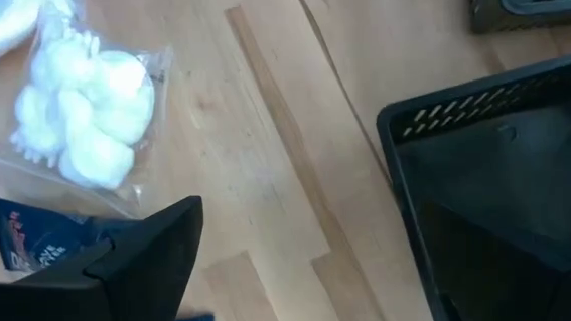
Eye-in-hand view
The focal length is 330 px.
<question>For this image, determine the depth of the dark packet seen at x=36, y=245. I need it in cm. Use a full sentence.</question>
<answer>In camera coordinates, the dark packet seen at x=36, y=245 has a depth of 17 cm.</answer>
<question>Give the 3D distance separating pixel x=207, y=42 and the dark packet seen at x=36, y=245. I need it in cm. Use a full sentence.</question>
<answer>Going straight from pixel x=207, y=42 to the dark packet seen at x=36, y=245 covers 14 cm.</answer>
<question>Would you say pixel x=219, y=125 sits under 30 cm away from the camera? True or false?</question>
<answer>true</answer>
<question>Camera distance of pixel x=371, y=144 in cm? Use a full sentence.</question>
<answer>In camera coordinates, pixel x=371, y=144 has a depth of 19 cm.</answer>
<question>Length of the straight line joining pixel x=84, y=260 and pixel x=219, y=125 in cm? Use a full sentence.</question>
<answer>The vector from pixel x=84, y=260 to pixel x=219, y=125 has a length of 14 cm.</answer>
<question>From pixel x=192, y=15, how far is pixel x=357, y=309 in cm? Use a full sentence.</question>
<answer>Taking depth into account, pixel x=192, y=15 and pixel x=357, y=309 are 20 cm apart.</answer>
